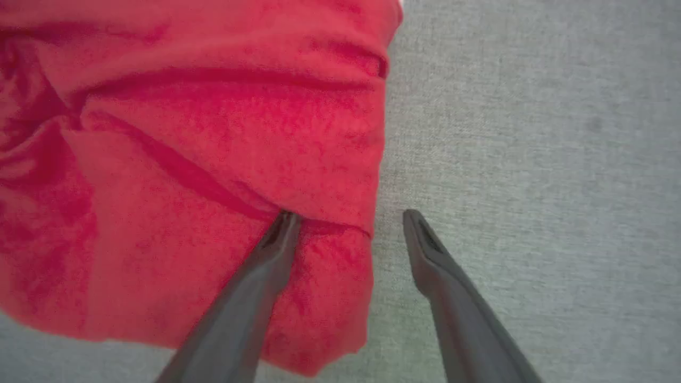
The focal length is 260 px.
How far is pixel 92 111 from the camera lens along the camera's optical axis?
105mm

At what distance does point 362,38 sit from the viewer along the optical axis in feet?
0.337

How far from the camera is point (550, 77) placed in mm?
113

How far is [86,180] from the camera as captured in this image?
0.106 meters

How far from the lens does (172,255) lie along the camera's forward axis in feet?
0.344

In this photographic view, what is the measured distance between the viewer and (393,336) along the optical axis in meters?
0.112

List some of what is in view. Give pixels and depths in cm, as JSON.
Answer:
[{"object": "red fabric", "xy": [201, 159], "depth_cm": 10.6}]

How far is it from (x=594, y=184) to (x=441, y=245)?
0.275 ft

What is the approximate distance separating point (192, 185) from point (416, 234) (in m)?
0.094

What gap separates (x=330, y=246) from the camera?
4.18 inches

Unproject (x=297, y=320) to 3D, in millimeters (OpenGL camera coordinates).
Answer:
(-17, -52, -105)

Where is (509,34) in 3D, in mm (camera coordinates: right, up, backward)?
(77, 71, -115)

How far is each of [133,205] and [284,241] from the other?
7.1 centimetres

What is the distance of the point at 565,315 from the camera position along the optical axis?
4.28 inches

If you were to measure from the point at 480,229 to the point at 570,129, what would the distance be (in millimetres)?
59
